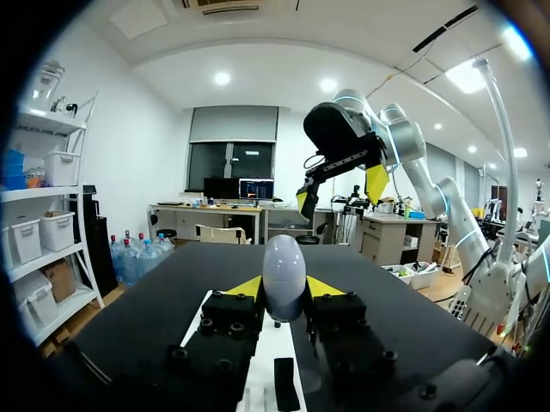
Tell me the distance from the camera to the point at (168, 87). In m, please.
around 1.75m
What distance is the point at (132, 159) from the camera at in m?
around 1.64m
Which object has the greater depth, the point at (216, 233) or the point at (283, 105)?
the point at (283, 105)
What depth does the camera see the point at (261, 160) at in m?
around 2.90m
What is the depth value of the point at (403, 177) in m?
around 2.85m
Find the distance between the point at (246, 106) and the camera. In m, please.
around 2.73m
